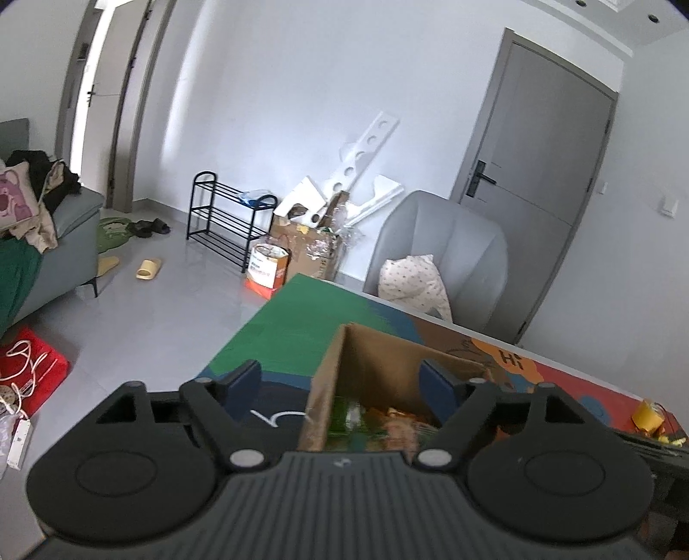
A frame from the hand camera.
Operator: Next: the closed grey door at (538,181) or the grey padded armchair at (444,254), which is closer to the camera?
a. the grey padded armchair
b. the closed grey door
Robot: a. the grey padded armchair
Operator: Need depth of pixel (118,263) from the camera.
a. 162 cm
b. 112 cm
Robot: a. 162 cm
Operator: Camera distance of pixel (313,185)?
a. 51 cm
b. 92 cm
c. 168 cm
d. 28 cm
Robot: c. 168 cm
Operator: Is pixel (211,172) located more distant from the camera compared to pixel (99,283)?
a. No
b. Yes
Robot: b. Yes
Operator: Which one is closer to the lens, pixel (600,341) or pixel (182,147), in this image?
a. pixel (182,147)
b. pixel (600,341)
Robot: b. pixel (600,341)
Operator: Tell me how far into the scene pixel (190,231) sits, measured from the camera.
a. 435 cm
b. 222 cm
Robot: b. 222 cm
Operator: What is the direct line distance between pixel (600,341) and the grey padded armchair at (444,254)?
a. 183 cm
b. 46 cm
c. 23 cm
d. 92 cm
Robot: d. 92 cm
